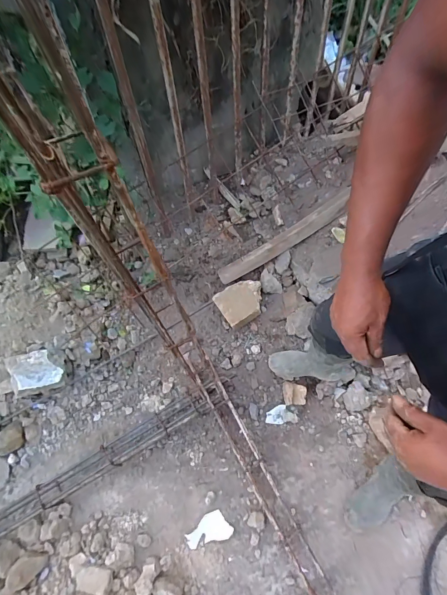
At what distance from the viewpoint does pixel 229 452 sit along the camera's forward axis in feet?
3.681

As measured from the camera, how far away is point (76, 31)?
34.70 inches

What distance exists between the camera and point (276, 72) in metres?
1.286

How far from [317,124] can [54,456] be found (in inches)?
68.25

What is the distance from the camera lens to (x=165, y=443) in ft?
3.764

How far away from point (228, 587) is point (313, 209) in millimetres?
1296

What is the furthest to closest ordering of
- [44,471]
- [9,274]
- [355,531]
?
1. [9,274]
2. [44,471]
3. [355,531]

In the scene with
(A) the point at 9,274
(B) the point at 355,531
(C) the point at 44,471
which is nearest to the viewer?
(B) the point at 355,531

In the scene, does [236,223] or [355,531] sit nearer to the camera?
[355,531]

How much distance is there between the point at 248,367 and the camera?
125.0 centimetres

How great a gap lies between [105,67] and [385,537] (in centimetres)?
161.5

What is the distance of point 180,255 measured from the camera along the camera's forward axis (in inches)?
54.15

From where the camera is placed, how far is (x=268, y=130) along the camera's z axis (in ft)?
4.732

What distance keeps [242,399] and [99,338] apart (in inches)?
23.93

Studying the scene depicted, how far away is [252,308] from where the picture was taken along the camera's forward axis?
1.268 meters

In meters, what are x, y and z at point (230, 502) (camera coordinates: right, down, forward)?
(0.024, 0.662, 1.049)

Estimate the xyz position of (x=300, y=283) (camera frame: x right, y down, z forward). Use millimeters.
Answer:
(318, -58, 1330)

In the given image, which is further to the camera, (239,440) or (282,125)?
(282,125)

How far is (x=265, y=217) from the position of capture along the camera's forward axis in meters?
1.419

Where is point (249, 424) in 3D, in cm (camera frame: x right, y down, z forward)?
(9.4, 45.2, 115.8)

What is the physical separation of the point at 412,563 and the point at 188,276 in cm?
121.7

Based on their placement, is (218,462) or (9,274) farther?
(9,274)

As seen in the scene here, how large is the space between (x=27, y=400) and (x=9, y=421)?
0.081 metres
